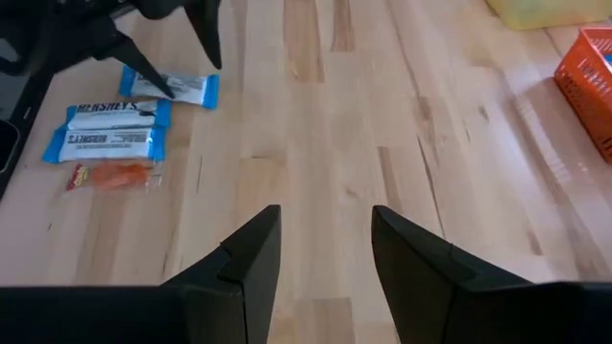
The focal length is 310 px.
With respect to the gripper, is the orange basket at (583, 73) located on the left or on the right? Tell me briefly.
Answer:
Confirmed: right.
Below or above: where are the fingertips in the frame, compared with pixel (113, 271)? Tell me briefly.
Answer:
The fingertips appear above pixel (113, 271) in the frame.
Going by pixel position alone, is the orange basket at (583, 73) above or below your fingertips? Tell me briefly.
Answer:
In the image, the orange basket at (583, 73) is above the fingertips.
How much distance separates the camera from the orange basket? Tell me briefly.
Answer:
The depth is 13.0 inches.
